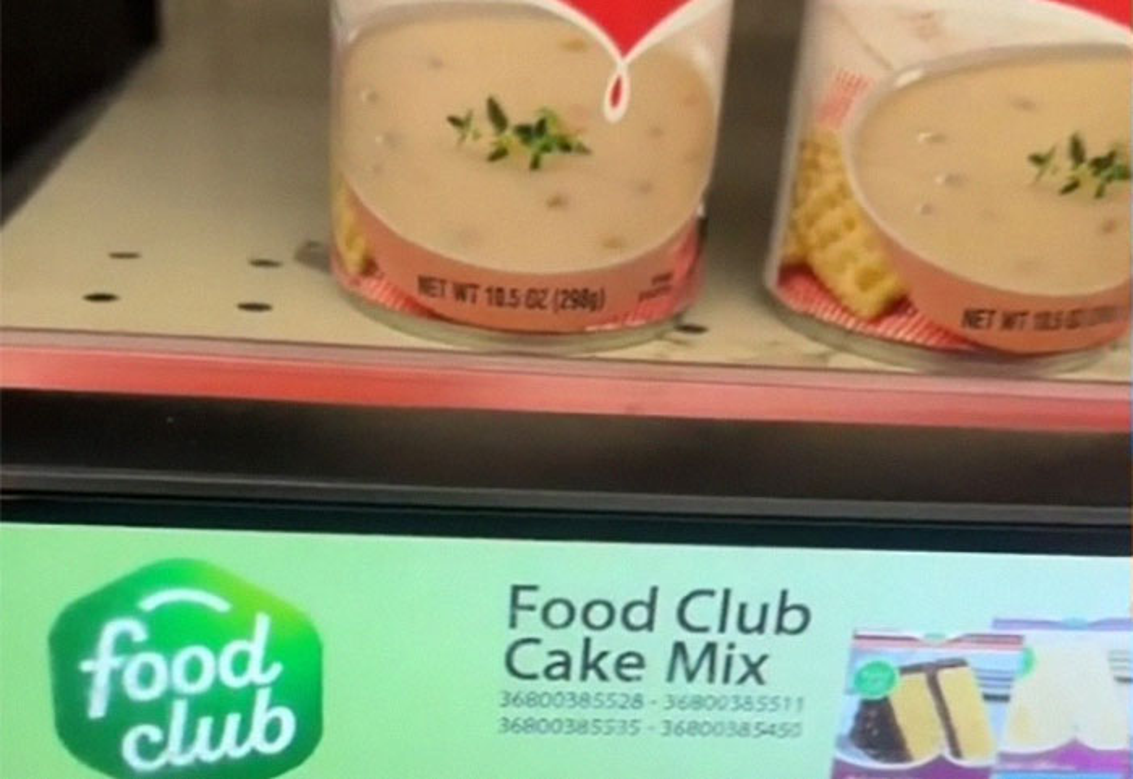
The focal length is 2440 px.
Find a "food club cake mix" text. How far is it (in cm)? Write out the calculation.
Position in the image: (614, 621)
Edge pixels: (510, 640), (808, 627)
Span in the image = √((808 - 510)² + (640 - 627)²) = 298 px
Real span ≈ 4.9 cm
Distance = focal length · real span / span in the image = 2440 · 4.9 / 298 = 40.1 cm
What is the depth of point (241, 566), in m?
0.391
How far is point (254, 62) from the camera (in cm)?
51.7
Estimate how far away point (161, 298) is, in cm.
38.9
